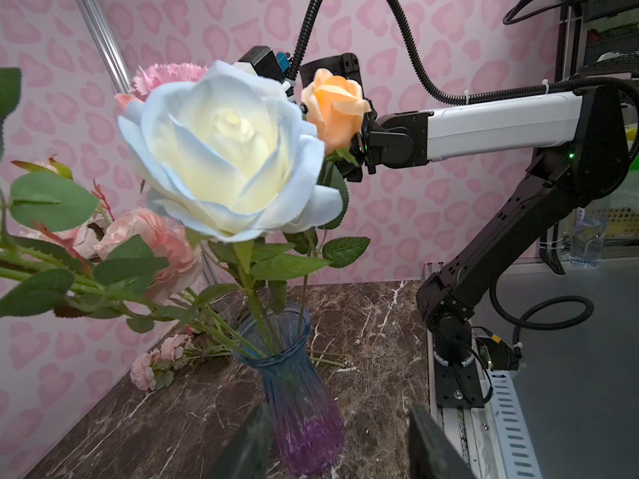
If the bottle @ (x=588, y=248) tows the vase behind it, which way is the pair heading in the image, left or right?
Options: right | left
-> right
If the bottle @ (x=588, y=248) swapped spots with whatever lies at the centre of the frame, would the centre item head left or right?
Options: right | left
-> right
